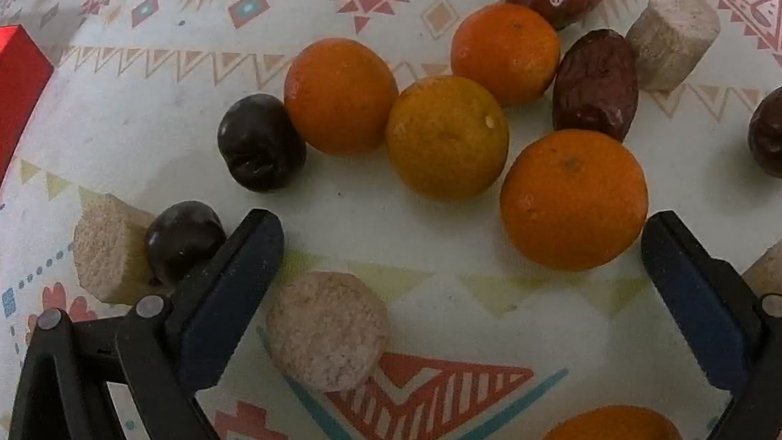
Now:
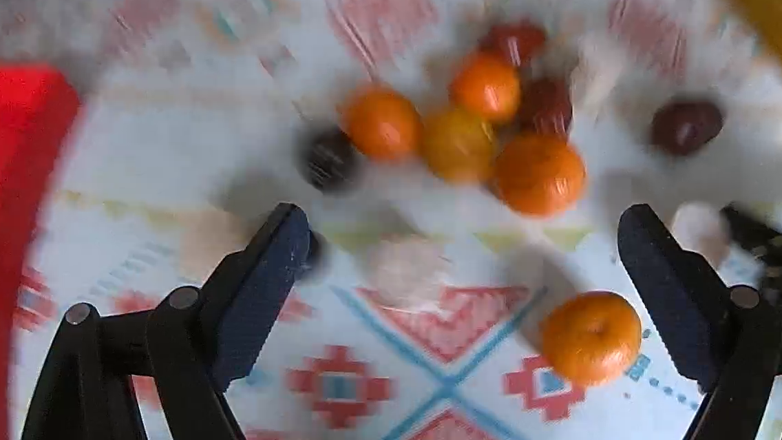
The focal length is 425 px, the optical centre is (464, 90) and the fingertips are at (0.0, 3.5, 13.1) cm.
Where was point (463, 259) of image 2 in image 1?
[433, 313]
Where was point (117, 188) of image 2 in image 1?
[55, 164]
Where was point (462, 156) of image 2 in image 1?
[438, 157]
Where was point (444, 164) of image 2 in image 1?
[410, 168]
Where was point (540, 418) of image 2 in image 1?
out of view
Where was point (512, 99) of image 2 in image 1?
[538, 68]
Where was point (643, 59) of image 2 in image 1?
[738, 24]
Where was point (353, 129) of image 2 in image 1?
[293, 100]
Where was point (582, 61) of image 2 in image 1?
[654, 19]
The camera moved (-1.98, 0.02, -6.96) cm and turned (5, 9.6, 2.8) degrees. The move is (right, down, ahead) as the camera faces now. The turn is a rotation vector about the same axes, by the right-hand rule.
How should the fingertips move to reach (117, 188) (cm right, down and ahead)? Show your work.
In image 1: (55, 164)
Lens distortion: too large to triangulate
Estimated depth ≈ 15.5 cm
Right of the camera ≈ -17.4 cm
Down from the camera ≈ 4.9 cm
From the fingertips = (right, down, depth) - fingertips = (-17.4, 4.9, 15.5) - (0.0, 3.5, 13.1) = (-17.4, 1.4, 2.4) cm
If I closed now, would that point be between the fingertips? no
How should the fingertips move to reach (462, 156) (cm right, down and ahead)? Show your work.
In image 1: (438, 157)
Lens distortion: small
Corrected for the turn = (438, 157) rotated by (-5, -9.6, -2.8) degrees = (368, 201)
Parallax in x = 368 - 462 = -94 px
Pixels from centre = 368 - 464 = -96 px
Depth = (focal length × move right - pixels from centre × move ahead) / parallax = (425 × (-1.98) - (-96) × (-6.96)) / (-94) = (-841.5 - 668.16) / (-94) = -1509.66 / (-94) = 16.1 cm
Right of the camera = (x - centre x) × depth / focal length = (462 - 464) × 16.1 / 425 = -0.1 cm
Down from the camera = (y - centre y) × depth / focal length = (156 - 90) × 16.1 / 425 = 2.5 cm
From the fingertips = (right, down, depth) - fingertips = (-0.1, 2.5, 16.1) - (0.0, 3.5, 13.1) = (-0.1, -1.0, 3.0) cm
If I closed now, would that point be between the fingertips? no
